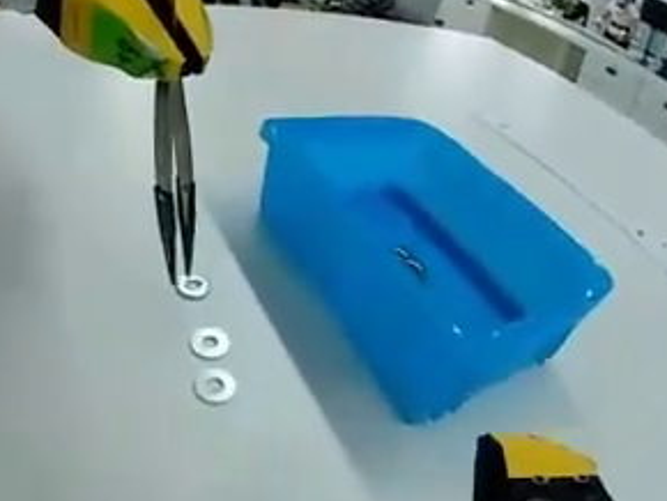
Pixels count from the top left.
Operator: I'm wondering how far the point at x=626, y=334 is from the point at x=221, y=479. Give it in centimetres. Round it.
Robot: Approx. 26 cm.
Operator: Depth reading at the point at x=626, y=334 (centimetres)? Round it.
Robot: Approx. 27 cm.
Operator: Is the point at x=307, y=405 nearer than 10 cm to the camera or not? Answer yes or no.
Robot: No.
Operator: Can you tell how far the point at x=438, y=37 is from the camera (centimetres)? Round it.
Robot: Approx. 90 cm.
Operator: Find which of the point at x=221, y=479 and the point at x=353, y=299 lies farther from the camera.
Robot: The point at x=353, y=299.
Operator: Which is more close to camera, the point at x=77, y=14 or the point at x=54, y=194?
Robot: The point at x=77, y=14.
